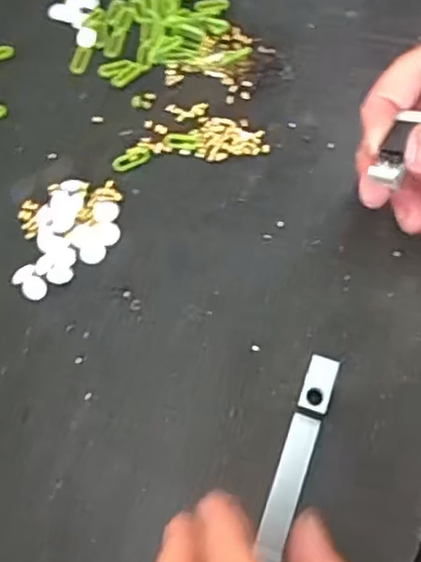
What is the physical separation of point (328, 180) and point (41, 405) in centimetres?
18.5

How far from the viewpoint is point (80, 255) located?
12.79 inches

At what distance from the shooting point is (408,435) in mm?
290

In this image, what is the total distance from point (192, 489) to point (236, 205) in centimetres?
14.3

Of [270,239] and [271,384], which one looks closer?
[271,384]

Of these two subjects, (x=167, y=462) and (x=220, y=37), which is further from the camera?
(x=220, y=37)

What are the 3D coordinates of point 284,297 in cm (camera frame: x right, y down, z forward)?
(3.6, 0.8, 31.5)

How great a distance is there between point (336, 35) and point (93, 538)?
0.300 metres

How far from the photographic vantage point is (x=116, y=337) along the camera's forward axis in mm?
309

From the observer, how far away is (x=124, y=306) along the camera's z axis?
1.034ft

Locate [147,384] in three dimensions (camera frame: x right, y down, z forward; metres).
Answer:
(-0.030, 0.049, 0.300)

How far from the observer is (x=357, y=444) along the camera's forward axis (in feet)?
0.951

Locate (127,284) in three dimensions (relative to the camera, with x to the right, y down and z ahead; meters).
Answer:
(-0.042, 0.001, 0.319)

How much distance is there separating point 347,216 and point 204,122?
3.73 inches

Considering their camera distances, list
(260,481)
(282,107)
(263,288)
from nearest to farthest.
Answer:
(260,481) → (263,288) → (282,107)

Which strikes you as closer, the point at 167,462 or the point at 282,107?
the point at 167,462

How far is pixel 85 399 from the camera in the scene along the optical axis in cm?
29.8

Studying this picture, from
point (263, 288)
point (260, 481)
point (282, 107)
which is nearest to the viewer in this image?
point (260, 481)

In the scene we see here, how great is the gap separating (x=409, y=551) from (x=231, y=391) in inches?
3.90

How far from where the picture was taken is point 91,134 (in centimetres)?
35.3

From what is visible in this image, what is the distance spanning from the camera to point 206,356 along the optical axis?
304 millimetres

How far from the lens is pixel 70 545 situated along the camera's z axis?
273 millimetres

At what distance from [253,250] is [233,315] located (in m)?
0.036
